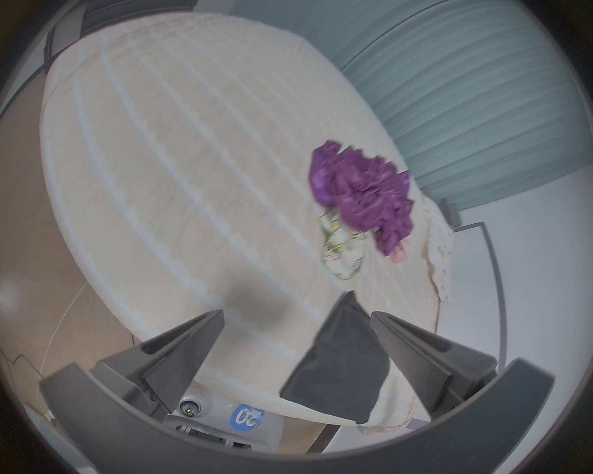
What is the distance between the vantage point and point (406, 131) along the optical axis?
103.1 centimetres

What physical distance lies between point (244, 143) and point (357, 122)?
0.602 m

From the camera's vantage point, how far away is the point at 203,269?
0.173 metres

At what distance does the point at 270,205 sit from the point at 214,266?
12.3 cm

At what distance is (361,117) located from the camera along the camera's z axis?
65.7 centimetres

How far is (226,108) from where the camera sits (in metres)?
0.230

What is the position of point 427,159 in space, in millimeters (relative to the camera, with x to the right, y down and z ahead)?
(1182, -694, 1091)

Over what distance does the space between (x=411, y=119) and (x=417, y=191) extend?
0.628 metres

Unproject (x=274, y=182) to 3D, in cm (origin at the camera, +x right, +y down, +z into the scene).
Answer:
(-3.5, -9.1, 26.0)

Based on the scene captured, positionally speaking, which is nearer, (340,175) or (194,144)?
(194,144)

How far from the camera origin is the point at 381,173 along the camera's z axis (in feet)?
1.179

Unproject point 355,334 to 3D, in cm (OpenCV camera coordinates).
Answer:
(11.5, 18.9, 26.8)

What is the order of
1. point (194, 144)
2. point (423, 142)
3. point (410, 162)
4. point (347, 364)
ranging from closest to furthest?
point (194, 144), point (347, 364), point (423, 142), point (410, 162)

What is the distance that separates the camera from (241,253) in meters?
0.205

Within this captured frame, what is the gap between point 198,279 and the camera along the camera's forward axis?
0.166 m

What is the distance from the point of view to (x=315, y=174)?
305 mm

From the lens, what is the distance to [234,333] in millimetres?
175

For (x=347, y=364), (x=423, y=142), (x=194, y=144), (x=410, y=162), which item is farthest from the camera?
(x=410, y=162)

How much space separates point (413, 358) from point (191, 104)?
0.386 m

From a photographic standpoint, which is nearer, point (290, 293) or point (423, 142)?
point (290, 293)

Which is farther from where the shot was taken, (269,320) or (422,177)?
(422,177)

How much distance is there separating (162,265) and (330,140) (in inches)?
15.89

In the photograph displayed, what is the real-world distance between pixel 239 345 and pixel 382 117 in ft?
5.482
